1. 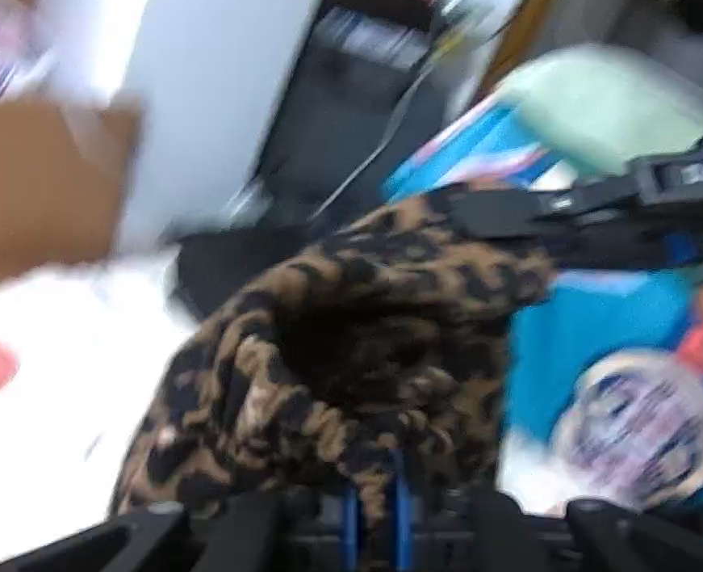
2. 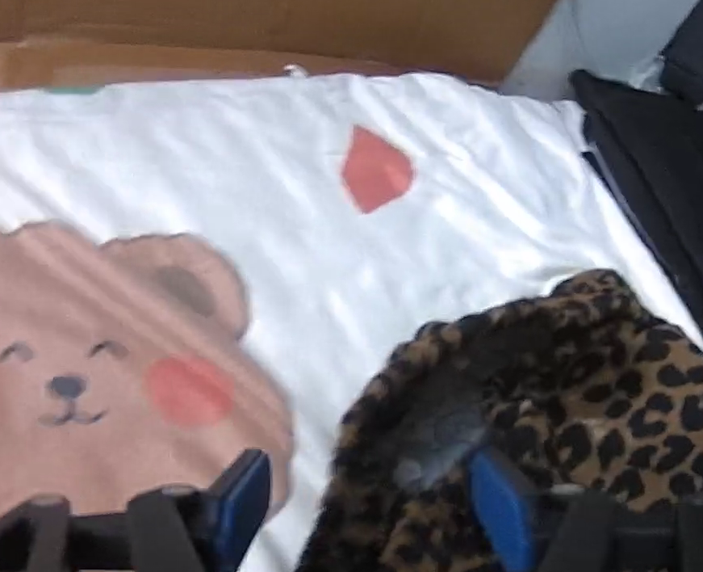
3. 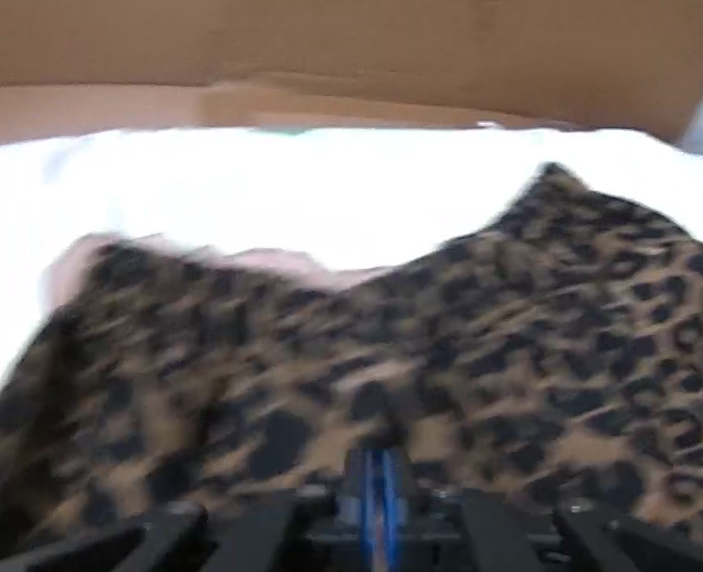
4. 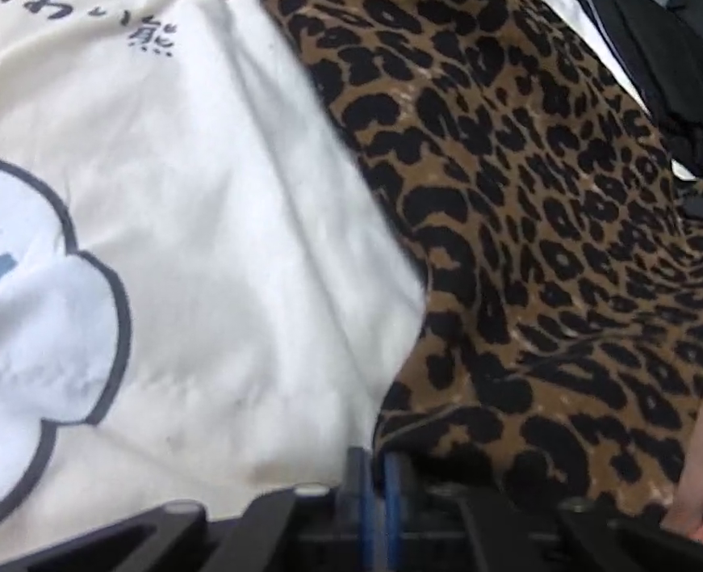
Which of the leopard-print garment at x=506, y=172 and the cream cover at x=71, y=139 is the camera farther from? leopard-print garment
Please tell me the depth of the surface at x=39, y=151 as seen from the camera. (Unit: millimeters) 167
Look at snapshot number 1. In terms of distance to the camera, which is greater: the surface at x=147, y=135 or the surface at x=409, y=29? surface at x=409, y=29
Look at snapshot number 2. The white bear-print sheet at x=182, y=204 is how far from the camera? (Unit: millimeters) 321
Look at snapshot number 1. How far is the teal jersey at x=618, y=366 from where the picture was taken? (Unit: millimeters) 568
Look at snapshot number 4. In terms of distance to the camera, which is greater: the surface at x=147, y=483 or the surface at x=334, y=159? surface at x=334, y=159
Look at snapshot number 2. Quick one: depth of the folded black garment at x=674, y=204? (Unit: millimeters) 449
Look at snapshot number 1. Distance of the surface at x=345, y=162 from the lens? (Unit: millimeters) 1071
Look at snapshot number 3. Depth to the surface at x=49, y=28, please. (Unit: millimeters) 400
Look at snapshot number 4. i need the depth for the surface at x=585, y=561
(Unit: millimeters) 76
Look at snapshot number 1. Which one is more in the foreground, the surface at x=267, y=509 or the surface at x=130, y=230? surface at x=267, y=509
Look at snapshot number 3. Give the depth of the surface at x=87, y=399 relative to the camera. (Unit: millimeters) 196
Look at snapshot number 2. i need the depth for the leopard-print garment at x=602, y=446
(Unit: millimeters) 289
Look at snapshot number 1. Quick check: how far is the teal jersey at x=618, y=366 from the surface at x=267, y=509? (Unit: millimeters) 562
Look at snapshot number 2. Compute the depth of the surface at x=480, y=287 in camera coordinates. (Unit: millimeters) 363
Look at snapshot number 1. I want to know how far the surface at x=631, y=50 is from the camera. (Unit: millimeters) 2598
